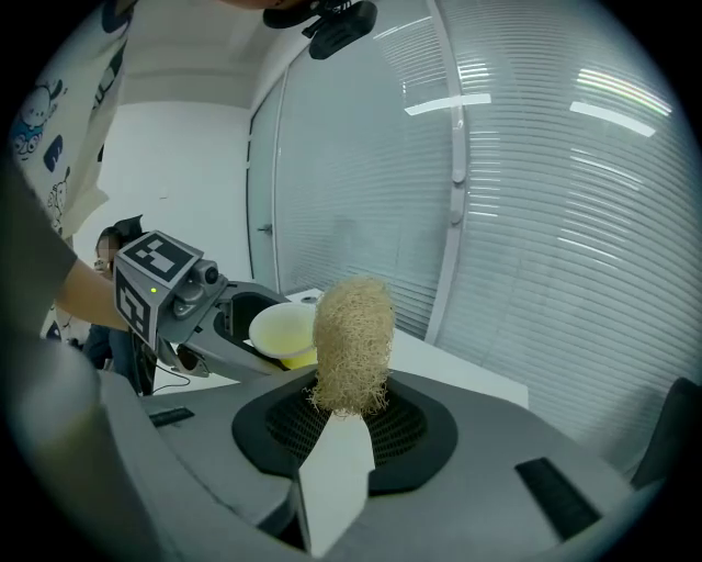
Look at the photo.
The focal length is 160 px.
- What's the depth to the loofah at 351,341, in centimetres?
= 9.1
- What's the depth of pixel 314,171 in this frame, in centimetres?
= 66.4
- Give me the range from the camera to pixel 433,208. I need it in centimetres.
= 38.2
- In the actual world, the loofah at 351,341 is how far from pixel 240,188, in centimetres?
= 206.5
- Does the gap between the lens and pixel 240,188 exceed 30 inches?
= Yes
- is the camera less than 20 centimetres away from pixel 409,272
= No
